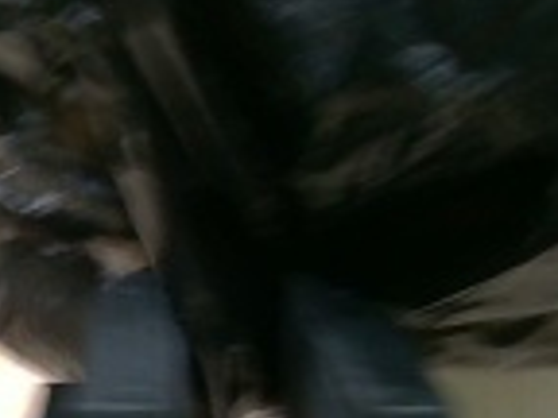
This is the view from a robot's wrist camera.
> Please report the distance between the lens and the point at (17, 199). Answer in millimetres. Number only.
123
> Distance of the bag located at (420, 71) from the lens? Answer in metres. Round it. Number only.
0.09
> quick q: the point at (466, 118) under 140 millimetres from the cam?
Yes.
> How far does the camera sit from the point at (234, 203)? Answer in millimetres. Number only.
93
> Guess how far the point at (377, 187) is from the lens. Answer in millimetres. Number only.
91
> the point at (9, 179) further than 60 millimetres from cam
Yes.
